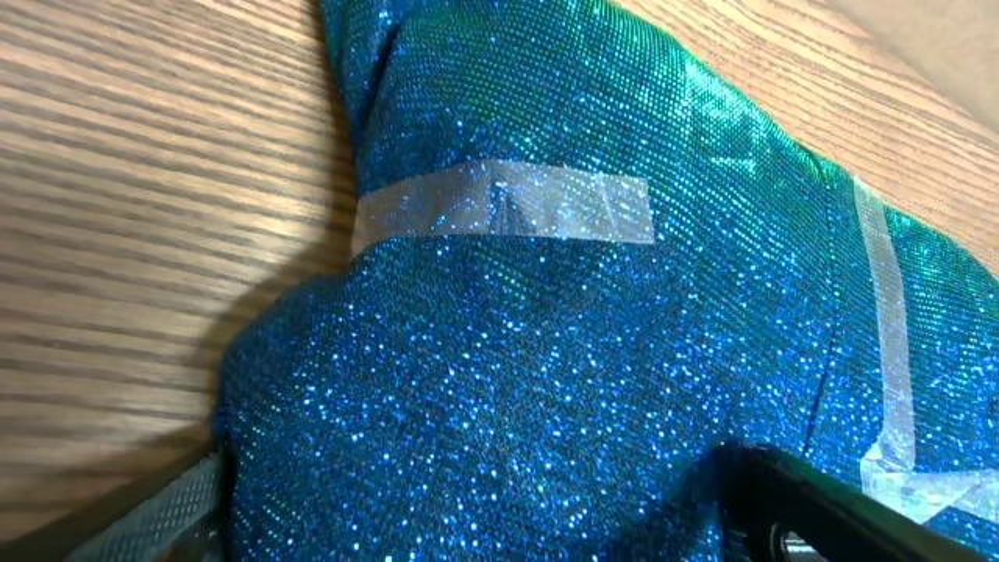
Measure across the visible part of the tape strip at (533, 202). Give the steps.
Real size ≈ 6.1 cm
Edges: (358, 210), (649, 197)
Size in pixels = √((649 − 358)² + (210 − 197)²) = 291 px
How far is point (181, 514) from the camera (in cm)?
7.3
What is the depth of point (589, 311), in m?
0.094
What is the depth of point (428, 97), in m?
0.107
